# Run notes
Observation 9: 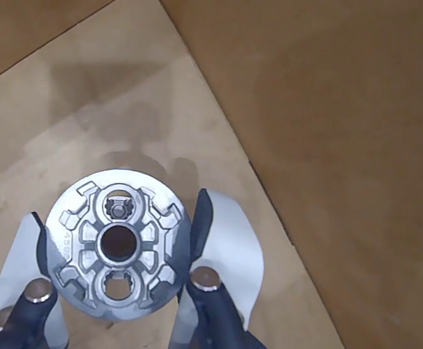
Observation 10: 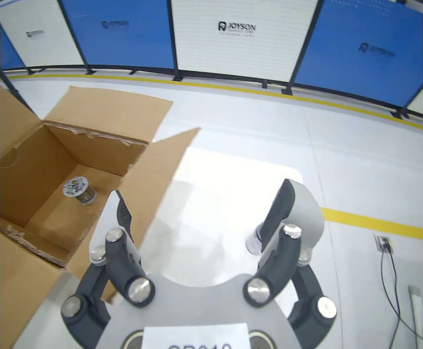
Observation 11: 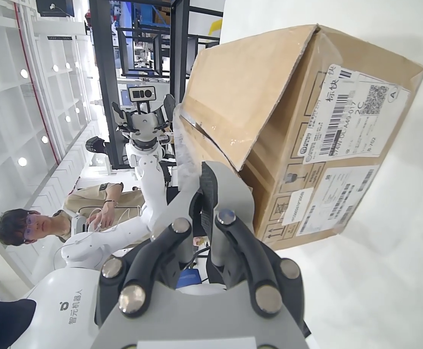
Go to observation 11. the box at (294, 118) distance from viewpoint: 14.2 centimetres
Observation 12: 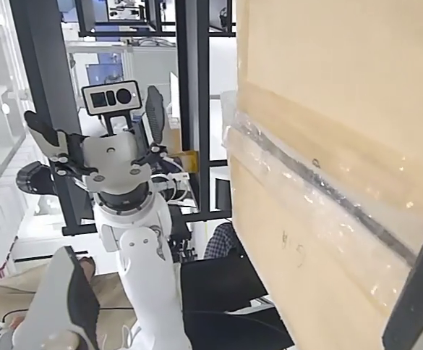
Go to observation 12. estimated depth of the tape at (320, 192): 17.3 centimetres
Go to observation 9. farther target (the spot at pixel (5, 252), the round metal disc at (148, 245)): the spot at pixel (5, 252)
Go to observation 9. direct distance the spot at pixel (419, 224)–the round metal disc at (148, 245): 8.4 centimetres
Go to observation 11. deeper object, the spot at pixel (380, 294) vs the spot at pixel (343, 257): the spot at pixel (343, 257)
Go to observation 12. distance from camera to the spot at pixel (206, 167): 88.4 centimetres
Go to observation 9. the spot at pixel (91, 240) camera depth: 10.2 centimetres
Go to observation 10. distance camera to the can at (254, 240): 32.2 centimetres
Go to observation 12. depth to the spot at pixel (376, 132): 13.1 centimetres
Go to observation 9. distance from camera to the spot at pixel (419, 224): 10.6 centimetres
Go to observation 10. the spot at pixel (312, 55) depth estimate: 170.5 centimetres
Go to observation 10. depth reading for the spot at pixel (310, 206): 8.0 centimetres
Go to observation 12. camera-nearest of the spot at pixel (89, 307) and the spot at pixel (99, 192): the spot at pixel (89, 307)
